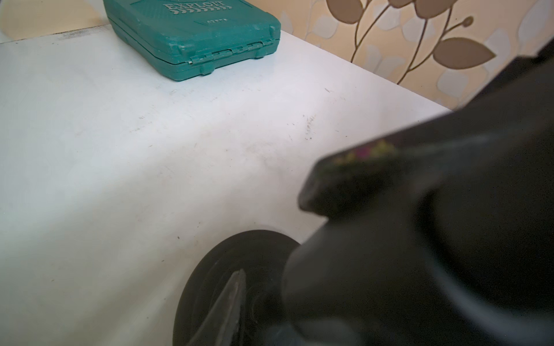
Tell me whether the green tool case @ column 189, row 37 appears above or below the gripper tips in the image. above
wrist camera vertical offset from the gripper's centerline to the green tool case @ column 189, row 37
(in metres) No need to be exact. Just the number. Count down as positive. -0.12
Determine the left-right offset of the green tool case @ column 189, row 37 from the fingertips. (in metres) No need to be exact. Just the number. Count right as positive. -0.12
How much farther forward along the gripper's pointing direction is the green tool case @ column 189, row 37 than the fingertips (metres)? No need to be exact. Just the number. 0.25
